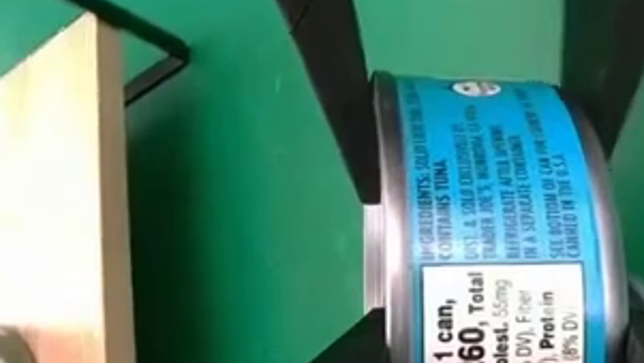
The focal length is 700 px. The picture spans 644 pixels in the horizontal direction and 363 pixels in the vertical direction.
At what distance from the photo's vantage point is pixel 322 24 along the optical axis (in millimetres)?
115

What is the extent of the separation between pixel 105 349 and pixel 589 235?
0.633 feet

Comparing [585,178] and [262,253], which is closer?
[585,178]

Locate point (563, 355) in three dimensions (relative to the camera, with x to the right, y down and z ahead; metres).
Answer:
(0.031, 0.023, 0.085)

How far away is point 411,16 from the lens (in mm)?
252

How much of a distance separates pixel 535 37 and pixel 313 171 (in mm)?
95

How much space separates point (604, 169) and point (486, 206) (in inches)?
0.76

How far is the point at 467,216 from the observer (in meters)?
0.090

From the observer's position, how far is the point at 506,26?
0.224 meters

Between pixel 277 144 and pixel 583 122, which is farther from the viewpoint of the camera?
pixel 277 144

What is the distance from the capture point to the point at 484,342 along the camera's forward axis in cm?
8.6

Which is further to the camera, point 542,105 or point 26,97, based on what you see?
point 26,97

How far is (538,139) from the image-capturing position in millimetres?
97

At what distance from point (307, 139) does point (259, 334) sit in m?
0.074

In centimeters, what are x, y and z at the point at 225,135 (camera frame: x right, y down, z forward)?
(-3.8, -1.9, 30.0)

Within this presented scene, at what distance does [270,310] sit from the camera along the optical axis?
25.7 cm

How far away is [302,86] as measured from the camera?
10.97 inches
